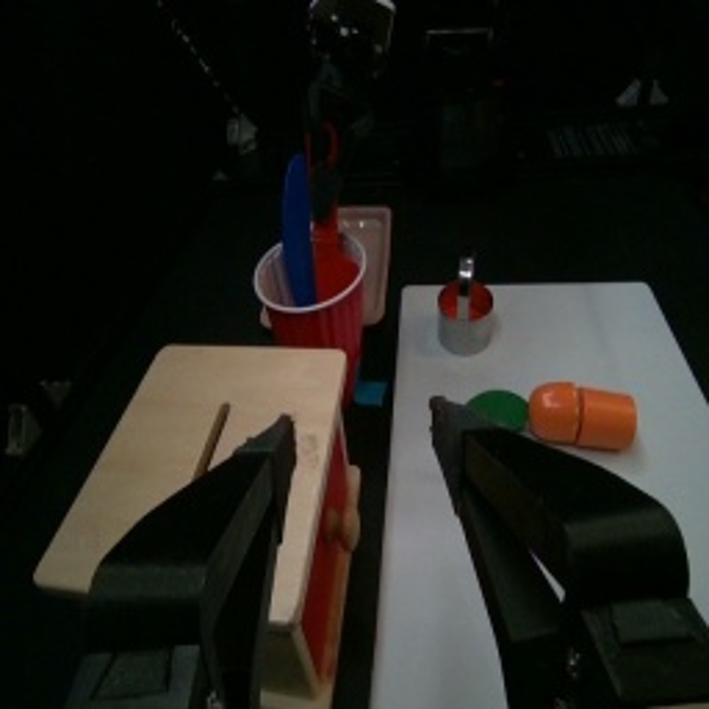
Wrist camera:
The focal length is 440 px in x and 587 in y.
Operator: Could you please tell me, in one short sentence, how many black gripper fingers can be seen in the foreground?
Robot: There are two black gripper fingers.
Operator: Distance of the blue utensil at x=300, y=220 from the lens?
Robot: 369 mm.
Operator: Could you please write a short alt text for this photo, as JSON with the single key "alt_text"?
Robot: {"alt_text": "A robot gripper above a dark table with a box with a slot in its top, a red cup holding utensils, and a white board with a small metal cup and an orange object on it."}
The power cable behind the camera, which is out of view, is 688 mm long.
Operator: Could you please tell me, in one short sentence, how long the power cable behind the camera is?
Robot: The power cable is 688 mm long.
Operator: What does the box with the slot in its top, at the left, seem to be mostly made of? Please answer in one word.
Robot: Wood
